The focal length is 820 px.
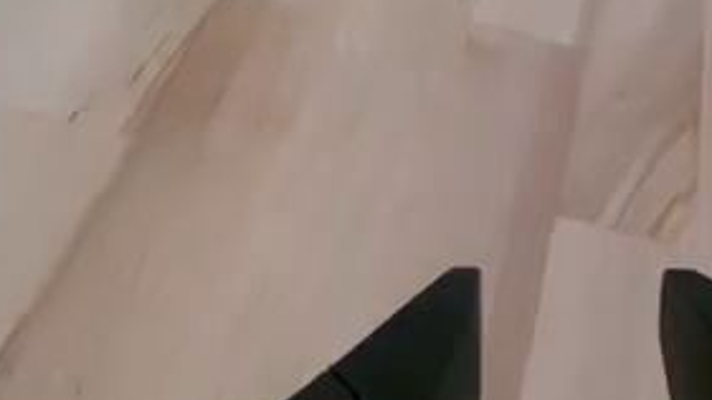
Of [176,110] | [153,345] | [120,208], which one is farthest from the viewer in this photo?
[176,110]

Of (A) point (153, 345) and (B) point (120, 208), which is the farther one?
(B) point (120, 208)

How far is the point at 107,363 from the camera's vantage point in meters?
0.238

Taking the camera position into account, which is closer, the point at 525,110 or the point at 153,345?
the point at 153,345

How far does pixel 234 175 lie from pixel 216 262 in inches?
1.24

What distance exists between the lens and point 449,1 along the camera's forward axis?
0.319 meters

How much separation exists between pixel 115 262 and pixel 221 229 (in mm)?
31

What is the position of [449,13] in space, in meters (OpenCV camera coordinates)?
(0.037, -0.072, 0.316)

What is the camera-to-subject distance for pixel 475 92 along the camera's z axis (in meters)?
0.294

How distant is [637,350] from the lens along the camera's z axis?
0.239 metres

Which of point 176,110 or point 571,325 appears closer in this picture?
point 571,325

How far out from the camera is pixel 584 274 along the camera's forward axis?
0.831 feet

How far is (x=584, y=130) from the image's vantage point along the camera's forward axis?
0.285 meters

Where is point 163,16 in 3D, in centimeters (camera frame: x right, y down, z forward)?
(-6.8, -6.7, 31.0)

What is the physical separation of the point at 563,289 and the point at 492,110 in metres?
0.074

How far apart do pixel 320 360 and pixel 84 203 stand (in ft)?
0.289

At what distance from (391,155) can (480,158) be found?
0.099ft

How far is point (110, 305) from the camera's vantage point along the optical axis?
24.7 cm

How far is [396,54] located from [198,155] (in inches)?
3.16

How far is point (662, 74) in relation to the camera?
30.1 cm

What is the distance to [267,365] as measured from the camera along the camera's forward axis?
0.778 ft

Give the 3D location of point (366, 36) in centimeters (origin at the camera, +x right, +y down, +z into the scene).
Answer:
(0.5, -6.1, 30.7)

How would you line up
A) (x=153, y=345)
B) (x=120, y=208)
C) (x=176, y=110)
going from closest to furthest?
(x=153, y=345) < (x=120, y=208) < (x=176, y=110)
